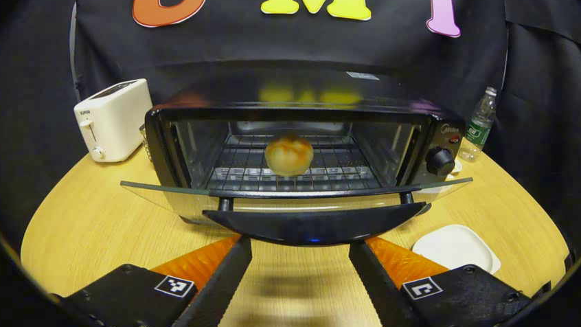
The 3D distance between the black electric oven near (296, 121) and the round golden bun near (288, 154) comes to 10 centimetres.
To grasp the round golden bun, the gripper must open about 6 centimetres.
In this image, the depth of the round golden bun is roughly 26 centimetres.
